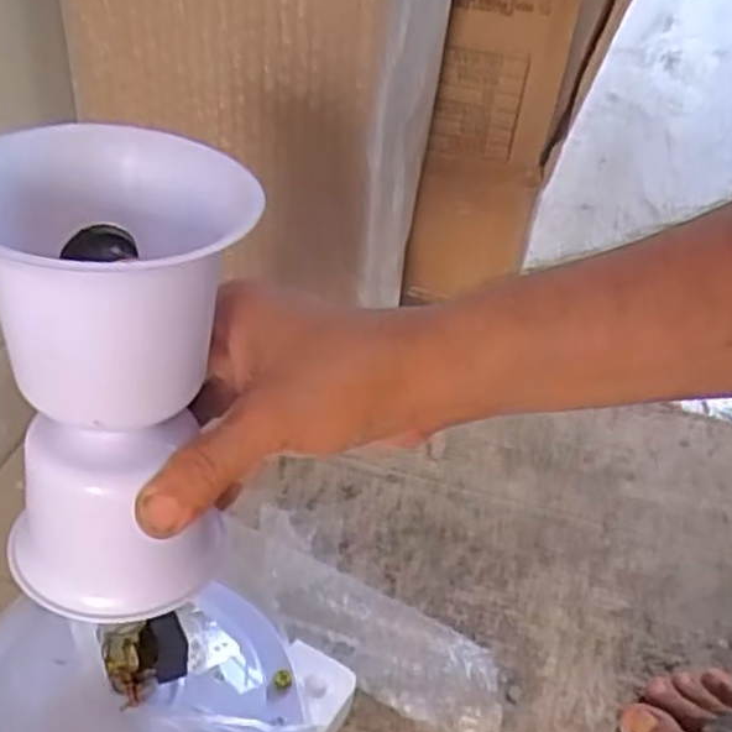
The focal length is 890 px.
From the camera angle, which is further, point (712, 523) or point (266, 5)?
point (712, 523)

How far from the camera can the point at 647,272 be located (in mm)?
323

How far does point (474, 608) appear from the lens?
62.8cm

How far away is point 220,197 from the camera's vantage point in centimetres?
32.0

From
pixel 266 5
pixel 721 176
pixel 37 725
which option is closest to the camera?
pixel 37 725

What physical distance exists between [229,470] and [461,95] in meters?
0.523

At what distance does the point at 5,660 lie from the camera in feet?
1.547

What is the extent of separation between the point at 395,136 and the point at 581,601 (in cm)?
35.4

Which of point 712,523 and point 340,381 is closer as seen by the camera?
point 340,381

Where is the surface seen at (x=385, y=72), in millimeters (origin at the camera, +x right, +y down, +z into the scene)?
(11, -178, 573)

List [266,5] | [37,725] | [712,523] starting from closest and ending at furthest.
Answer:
[37,725] → [266,5] → [712,523]

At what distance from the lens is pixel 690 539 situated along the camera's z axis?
0.703 metres

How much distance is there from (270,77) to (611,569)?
1.392 ft

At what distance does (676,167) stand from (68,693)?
3.387 feet

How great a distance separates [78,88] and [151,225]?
13.84 inches

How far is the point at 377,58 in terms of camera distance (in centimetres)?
55.7

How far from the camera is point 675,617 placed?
642mm

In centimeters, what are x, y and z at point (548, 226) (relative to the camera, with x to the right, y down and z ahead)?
(21.3, -16.0, 108.8)

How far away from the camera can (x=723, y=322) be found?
312 mm

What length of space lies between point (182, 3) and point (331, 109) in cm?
11.0

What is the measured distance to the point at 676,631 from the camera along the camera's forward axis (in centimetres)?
63.4

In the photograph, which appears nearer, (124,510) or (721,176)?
(124,510)

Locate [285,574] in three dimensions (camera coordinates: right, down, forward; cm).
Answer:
(-5.6, 14.4, 60.4)
